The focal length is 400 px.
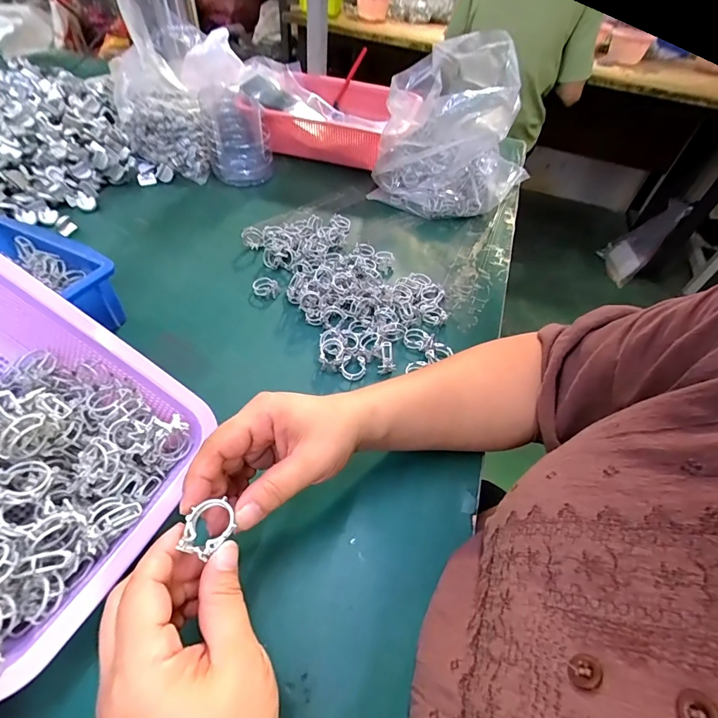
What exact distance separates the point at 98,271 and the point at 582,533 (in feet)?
1.430

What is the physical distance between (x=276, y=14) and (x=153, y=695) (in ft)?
6.238

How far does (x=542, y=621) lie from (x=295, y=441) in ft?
0.511

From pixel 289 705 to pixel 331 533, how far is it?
10.0 centimetres

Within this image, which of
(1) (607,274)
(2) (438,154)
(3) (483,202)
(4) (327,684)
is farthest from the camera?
(1) (607,274)

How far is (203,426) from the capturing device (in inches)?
11.61

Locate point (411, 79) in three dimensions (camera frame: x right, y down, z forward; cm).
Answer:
(7.9, -41.9, 59.6)

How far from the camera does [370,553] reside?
0.295m

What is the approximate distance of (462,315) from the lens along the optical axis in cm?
47.5

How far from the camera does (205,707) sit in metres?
0.163

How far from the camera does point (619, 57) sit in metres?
1.612

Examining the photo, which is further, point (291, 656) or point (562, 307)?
point (562, 307)

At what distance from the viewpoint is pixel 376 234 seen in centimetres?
58.9

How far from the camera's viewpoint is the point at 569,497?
0.209 meters

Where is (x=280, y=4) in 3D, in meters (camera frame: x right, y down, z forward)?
(-0.277, -1.250, 1.398)

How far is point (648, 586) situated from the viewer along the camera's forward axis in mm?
160

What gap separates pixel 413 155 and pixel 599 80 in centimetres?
132.8

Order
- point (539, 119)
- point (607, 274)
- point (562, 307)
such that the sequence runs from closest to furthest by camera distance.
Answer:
1. point (539, 119)
2. point (562, 307)
3. point (607, 274)

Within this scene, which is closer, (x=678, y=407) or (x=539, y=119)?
(x=678, y=407)

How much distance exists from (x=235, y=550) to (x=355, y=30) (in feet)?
5.614

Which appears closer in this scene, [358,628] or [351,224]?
[358,628]

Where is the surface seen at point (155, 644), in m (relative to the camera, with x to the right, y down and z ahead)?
(-0.087, 0.122, 0.169)

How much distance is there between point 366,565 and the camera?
0.289m
